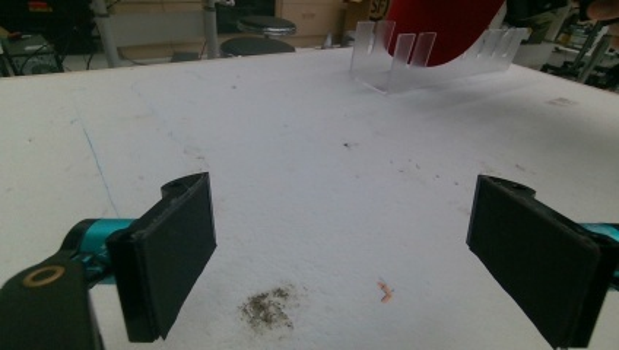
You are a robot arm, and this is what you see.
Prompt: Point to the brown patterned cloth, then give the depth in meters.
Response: I'd need a view that shows the brown patterned cloth, and this one doesn't.

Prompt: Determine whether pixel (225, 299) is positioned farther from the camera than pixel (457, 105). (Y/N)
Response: N

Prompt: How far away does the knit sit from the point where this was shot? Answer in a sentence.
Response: I don't see the knit anywhere in the frame.

